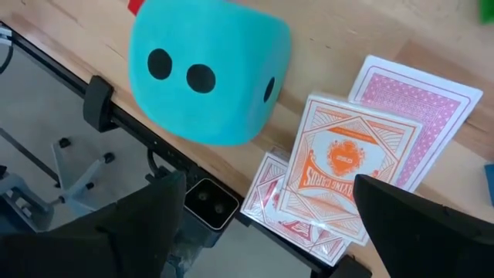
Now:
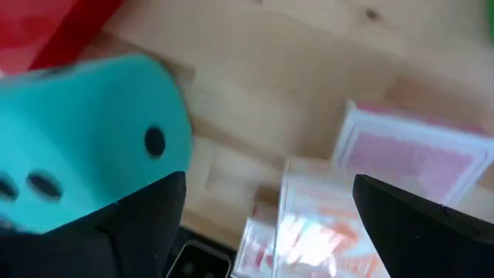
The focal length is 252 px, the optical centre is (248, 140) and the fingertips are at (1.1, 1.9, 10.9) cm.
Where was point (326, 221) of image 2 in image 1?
[336, 141]
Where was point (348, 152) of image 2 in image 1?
[362, 90]
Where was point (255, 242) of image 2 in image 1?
[268, 176]
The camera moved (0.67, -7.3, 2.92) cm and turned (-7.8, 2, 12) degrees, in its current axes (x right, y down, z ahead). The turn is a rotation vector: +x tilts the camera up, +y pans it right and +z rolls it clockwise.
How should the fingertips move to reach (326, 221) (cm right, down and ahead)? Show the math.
Same point in image 1: (336, 141)
Lens distortion: small
Corrected for the turn = (336, 141) rotated by (7.8, -2, -12) degrees = (322, 89)
Parallax in y = 89 - 221 = -132 px
Pixels from centre = 89 - 140 = -51 px
Depth = (focal length * move down - pixels from centre * move ahead) / parallax = (252 * (-7.3) - (-51) * 2.92) / (-132) = (-1839.6 - (-148.92)) / (-132) = -1690.68 / (-132) = 12.8 cm
Right of the camera = (x - centre x) * depth / focal length = (326 - 248) * 12.8 / 252 = 4.0 cm
Down from the camera = (y - centre y) * depth / focal length = (221 - 140) * 12.8 / 252 = 4.1 cm
Offset = (right, down, depth) - fingertips = (4.0, 4.1, 12.8) - (1.1, 1.9, 10.9) = (2.9, 2.2, 1.9) cm
Would closing now pinch that exact spot? no
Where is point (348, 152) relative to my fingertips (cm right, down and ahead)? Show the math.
Same point in image 1: (362, 90)
Lens distortion: small
Corrected for the turn = (362, 90) rotated by (7.8, -2, -12) degrees = (339, 32)
Parallax in y = 32 - 152 = -120 px
Pixels from centre = 32 - 140 = -108 px
Depth = (focal length * move down - pixels from centre * move ahead) / parallax = (252 * (-7.3) - (-108) * 2.92) / (-120) = (-1839.6 - (-315.36)) / (-120) = -1524.24 / (-120) = 12.7 cm
Right of the camera = (x - centre x) * depth / focal length = (348 - 248) * 12.7 / 252 = 5.0 cm
Down from the camera = (y - centre y) * depth / focal length = (152 - 140) * 12.7 / 252 = 0.6 cm
Offset = (right, down, depth) - fingertips = (5.0, 0.6, 12.7) - (1.1, 1.9, 10.9) = (3.9, -1.3, 1.8) cm
Would closing now pinch that exact spot? no
